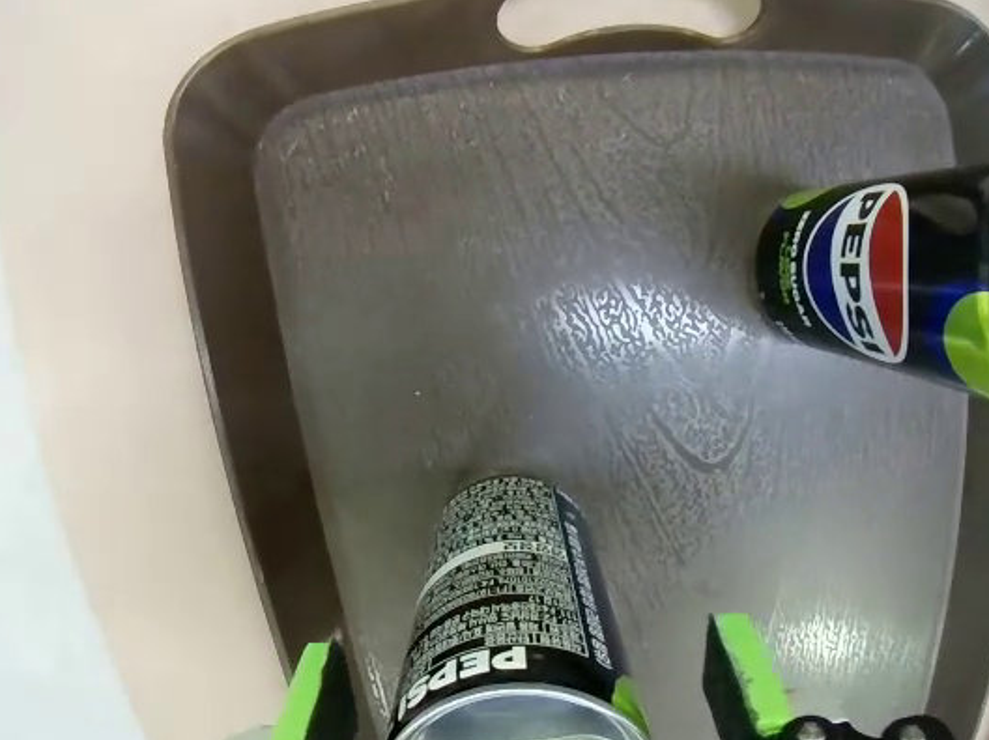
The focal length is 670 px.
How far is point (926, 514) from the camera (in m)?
0.229
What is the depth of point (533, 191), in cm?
19.2
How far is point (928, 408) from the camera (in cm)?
21.6
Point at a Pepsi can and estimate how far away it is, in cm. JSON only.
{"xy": [509, 688], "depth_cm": 11.1}
